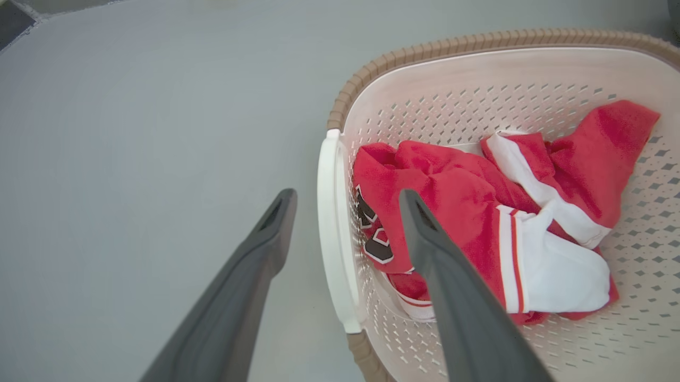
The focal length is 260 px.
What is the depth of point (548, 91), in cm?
21.3
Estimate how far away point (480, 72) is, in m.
0.192
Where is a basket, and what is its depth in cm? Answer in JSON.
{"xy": [454, 89], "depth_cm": 20.4}
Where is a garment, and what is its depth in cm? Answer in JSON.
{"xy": [494, 213], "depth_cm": 20.6}
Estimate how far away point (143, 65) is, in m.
0.349
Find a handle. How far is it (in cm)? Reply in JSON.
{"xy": [206, 353], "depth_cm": 5.2}
